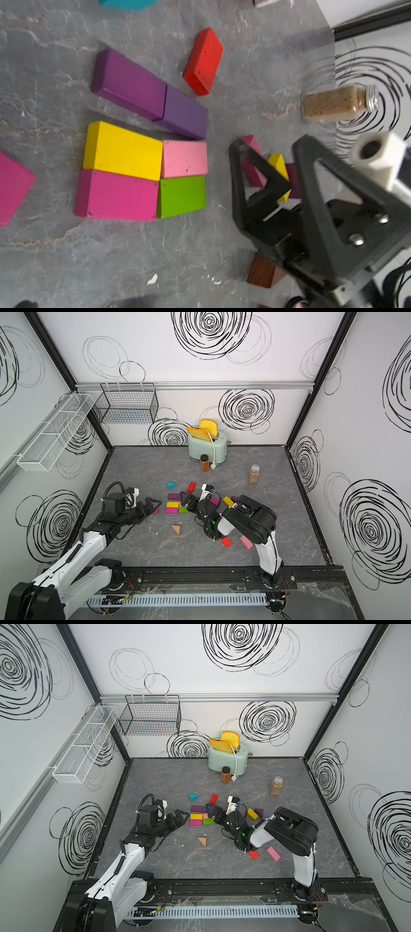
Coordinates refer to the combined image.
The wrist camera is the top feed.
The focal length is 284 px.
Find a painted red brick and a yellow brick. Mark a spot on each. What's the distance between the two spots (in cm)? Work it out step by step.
Painted red brick: pixel (204, 61), depth: about 27.8 cm
Yellow brick: pixel (122, 150), depth: about 19.7 cm
Gap in the image plane: about 10.6 cm
Depth gap = 27.8 - 19.7 = 8.1 cm
Total distance = sqrt(gap in the image plane^2 + depth gap^2) = sqrt(10.6^2 + 8.1^2) = 13.3 cm
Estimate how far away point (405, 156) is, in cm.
23.2
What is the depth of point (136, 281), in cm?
21.9
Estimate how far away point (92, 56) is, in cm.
20.0
